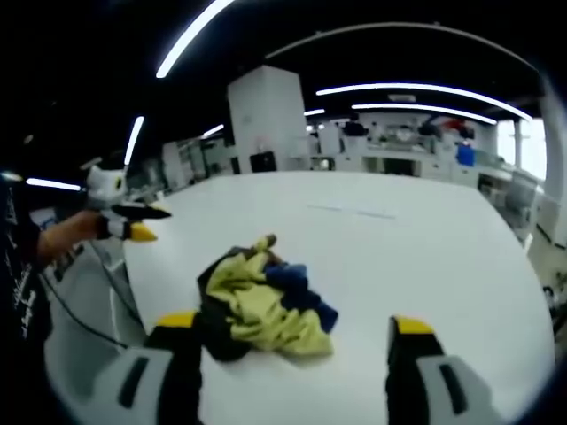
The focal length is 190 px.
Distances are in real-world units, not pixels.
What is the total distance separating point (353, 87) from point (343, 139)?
9.972ft

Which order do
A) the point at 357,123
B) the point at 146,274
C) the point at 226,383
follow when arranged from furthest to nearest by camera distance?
the point at 357,123 → the point at 146,274 → the point at 226,383

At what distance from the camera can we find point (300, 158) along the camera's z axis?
117.17 inches

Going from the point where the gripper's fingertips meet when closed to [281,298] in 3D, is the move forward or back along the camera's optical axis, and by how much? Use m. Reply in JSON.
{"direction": "forward", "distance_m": 0.088}

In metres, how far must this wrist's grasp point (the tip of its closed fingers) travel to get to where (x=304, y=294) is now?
0.095

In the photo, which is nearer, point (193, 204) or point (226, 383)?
point (226, 383)

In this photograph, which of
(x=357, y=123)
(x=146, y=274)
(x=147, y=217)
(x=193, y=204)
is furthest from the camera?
(x=357, y=123)

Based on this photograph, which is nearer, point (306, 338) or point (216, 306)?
point (306, 338)

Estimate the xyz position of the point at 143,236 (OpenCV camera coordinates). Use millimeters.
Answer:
(-254, 12, 245)

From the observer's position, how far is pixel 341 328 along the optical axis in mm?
208

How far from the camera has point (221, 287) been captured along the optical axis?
23.6 cm

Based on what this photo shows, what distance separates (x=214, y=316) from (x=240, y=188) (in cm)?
98.4

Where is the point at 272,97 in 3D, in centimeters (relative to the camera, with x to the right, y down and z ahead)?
(-30.5, -215.3, 247.3)

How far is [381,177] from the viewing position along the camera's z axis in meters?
0.905

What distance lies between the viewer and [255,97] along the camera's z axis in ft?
8.145

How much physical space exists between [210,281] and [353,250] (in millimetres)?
271

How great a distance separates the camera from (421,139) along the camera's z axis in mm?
3942

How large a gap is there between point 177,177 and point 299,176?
5.238 meters

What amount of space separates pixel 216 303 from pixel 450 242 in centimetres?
48.1

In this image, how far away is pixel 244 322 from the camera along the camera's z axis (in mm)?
188

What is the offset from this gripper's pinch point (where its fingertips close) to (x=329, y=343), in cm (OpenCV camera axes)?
(3.1, 7.0, 4.7)

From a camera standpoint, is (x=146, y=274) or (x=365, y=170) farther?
(x=365, y=170)

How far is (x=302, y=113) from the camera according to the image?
304.5 cm

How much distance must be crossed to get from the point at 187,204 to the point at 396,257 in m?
1.059

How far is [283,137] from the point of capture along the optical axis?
284.0cm

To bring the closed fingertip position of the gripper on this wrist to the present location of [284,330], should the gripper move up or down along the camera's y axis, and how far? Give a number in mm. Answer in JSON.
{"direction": "down", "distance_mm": 59}

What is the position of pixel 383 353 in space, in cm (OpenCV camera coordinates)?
(10.6, 14.4, 16.1)
